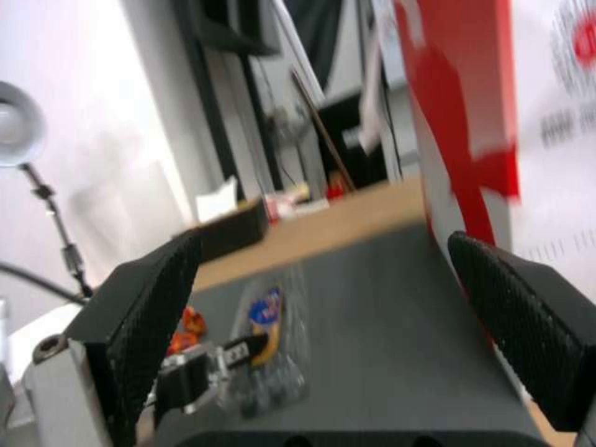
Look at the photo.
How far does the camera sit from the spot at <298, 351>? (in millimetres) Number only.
375
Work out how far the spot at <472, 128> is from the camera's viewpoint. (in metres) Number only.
0.210
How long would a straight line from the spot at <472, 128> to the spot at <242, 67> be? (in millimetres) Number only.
1246
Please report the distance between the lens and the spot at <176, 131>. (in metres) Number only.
0.870
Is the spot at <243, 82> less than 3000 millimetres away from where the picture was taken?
Yes.
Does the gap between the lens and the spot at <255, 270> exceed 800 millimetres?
No.
